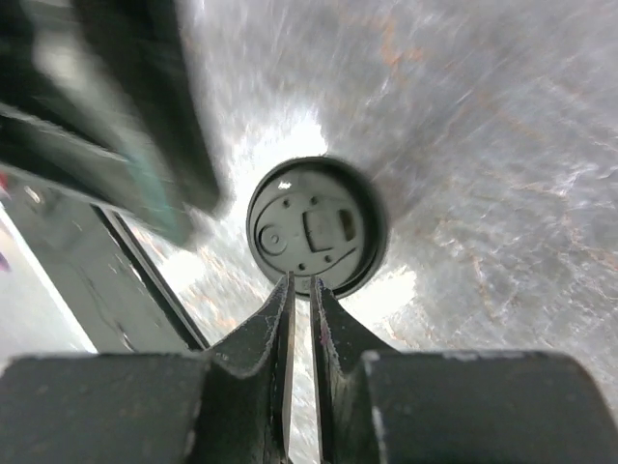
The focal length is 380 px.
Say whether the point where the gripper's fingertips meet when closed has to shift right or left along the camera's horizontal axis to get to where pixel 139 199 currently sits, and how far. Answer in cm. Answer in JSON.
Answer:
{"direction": "left", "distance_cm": 5.9}

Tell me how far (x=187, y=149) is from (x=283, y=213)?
8.8 centimetres

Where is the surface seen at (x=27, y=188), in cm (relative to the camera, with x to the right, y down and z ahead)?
(-32.4, -5.2, 43.2)

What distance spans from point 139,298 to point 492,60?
391 mm

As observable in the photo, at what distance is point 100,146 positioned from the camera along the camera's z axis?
125 millimetres

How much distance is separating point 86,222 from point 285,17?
0.982 feet

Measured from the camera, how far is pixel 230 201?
34.9cm

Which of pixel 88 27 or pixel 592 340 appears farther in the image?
pixel 592 340

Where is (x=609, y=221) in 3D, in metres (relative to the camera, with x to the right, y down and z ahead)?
(0.203, -0.007, 0.250)

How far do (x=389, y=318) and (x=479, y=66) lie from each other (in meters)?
0.202

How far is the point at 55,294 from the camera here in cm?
44.7

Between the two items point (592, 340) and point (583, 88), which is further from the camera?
point (592, 340)

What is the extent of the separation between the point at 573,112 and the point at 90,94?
28.0 centimetres

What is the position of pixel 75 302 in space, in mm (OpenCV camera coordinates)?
(-270, 81, 437)

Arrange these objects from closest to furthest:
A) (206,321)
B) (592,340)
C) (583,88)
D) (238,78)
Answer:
1. (583,88)
2. (592,340)
3. (238,78)
4. (206,321)

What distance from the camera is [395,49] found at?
0.280 m

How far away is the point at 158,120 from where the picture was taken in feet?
0.398

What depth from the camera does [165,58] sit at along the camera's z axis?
125 mm

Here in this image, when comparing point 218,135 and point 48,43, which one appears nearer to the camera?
point 48,43

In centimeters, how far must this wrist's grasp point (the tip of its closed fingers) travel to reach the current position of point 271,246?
8.0

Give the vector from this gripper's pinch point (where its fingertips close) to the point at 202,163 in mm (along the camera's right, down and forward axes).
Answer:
(-40, -48, 0)

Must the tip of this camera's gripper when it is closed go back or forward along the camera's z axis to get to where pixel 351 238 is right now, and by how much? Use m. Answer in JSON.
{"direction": "forward", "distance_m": 0.059}

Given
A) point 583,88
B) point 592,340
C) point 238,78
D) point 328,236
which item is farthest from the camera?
point 238,78

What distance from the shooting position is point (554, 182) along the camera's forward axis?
25.8 cm

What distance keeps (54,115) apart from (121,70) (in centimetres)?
3.2

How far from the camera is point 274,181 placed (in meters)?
0.220

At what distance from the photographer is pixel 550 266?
0.874 feet
